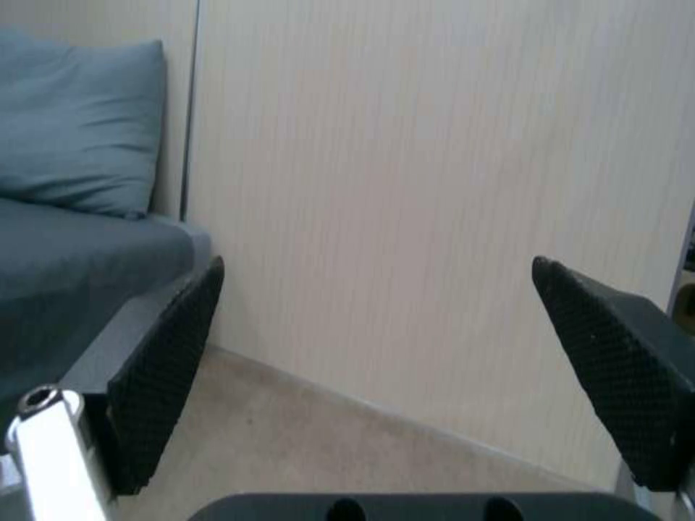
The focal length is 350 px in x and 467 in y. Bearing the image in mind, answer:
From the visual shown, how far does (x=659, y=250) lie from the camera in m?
0.784

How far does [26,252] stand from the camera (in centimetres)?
60.7

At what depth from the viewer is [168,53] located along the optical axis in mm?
1069

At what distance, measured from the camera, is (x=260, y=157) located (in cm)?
102.8

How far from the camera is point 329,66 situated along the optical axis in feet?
3.077

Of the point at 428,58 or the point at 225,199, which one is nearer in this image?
the point at 428,58

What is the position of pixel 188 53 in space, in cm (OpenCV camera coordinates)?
(-47.8, -47.0, 105.0)

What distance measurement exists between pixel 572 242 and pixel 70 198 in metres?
1.246

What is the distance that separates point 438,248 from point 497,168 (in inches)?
8.01

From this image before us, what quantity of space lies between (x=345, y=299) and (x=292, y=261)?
178 mm

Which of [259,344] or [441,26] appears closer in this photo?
[441,26]

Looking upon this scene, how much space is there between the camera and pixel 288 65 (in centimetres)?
96.9

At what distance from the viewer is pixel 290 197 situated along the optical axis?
101.8cm

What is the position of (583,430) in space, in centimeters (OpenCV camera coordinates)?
(58.9, 31.5, 87.9)

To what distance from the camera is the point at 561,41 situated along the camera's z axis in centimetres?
78.4

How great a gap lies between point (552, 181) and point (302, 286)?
2.236 feet

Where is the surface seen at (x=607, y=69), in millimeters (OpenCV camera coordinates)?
(568, -317, 766)

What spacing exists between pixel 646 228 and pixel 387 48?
67.6 centimetres

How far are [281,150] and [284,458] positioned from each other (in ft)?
2.001

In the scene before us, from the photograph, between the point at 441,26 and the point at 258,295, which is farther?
the point at 258,295

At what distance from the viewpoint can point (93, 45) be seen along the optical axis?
1140 mm
